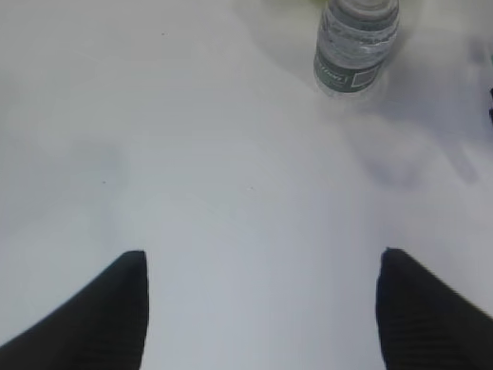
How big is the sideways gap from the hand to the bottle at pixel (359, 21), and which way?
0.070 m right

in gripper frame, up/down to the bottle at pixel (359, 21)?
0.046 m up

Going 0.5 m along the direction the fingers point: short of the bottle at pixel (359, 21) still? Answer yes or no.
no

